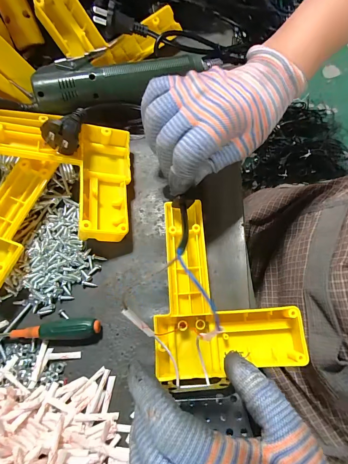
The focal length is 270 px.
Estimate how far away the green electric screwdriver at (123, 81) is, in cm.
28.8
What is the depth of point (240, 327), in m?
0.22
